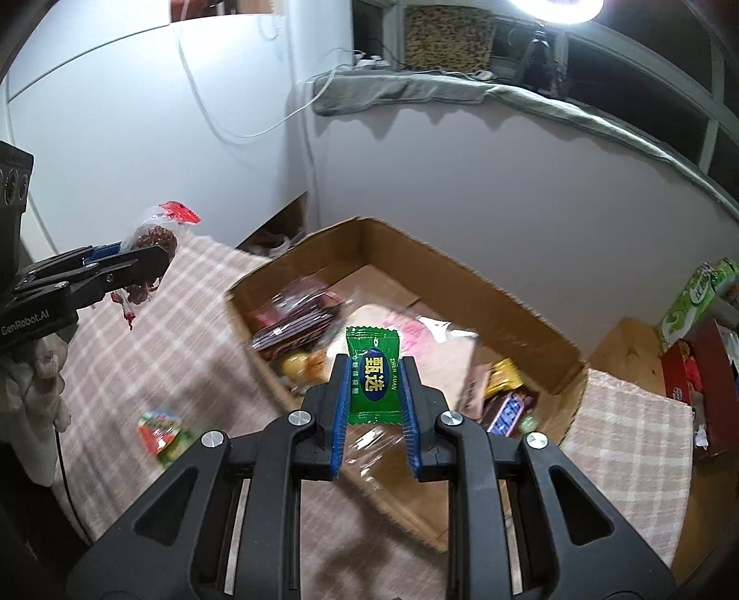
Find the depth of the bread bag at x=415, y=333.
about 20.6 cm

What's the camera-distance offset of the red-and-green packet at x=161, y=429 beyond the small green candy packet at x=373, y=380?
about 5.6 cm

distance from camera to the spot at x=251, y=247?
about 76.7 cm

does the checked cloth at x=153, y=360 sit closer to the lens than the fruit packet at x=154, y=240 does
no

Identify whichever of the spot at x=445, y=80 and the spot at x=286, y=459 lies farther from the camera.
the spot at x=445, y=80

How far into the scene is the spot at x=574, y=89, counting from the camera?
about 72.2 cm

What is the distance between the camera and the spot at x=321, y=138?
about 64.1 cm

